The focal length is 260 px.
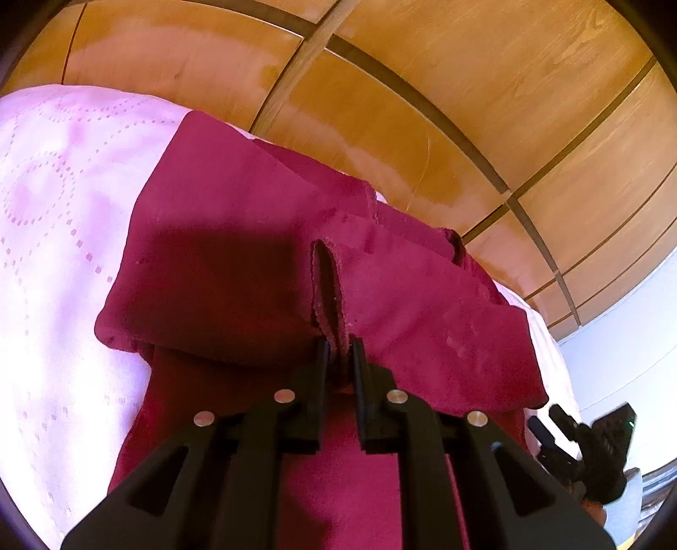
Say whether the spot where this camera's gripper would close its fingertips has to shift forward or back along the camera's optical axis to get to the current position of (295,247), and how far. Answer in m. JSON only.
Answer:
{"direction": "forward", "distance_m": 0.030}

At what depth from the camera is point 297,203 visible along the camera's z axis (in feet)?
0.561

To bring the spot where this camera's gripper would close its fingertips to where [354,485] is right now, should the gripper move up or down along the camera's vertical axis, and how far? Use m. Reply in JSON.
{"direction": "down", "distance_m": 0.079}

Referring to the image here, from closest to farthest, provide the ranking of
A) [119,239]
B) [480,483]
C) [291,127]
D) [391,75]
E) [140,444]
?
[480,483] < [140,444] < [119,239] < [391,75] < [291,127]

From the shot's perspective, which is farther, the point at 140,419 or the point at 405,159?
the point at 405,159

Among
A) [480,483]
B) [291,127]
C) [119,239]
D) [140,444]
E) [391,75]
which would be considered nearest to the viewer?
[480,483]

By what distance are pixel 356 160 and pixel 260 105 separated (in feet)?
0.499

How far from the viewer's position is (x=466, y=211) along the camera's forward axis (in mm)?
394

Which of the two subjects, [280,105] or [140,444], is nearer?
[140,444]

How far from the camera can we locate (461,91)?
0.232 m

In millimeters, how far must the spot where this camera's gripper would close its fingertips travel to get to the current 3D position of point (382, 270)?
82

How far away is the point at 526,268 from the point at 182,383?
2.197 feet

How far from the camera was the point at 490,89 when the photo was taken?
21.8 cm

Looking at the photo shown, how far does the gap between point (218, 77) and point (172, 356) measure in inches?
12.68

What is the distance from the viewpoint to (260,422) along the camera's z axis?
65mm

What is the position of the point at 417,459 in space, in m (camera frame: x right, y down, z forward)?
(0.020, 0.043, 0.051)

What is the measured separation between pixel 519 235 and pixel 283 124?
47.3cm

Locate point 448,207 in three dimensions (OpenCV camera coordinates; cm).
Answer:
(18.7, -12.5, 39.1)

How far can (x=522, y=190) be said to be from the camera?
1.119ft

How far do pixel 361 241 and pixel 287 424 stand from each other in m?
0.147

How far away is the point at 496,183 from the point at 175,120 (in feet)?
1.451

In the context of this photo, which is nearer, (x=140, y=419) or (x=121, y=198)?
(x=140, y=419)

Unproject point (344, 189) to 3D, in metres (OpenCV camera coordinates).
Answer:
(0.007, -0.083, 0.219)

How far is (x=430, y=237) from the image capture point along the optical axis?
0.277 metres

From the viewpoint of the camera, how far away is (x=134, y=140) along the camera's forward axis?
0.436 ft

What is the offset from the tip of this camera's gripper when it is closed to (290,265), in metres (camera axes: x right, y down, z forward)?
(-0.027, -0.045, 0.023)

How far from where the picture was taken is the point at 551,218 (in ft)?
1.232
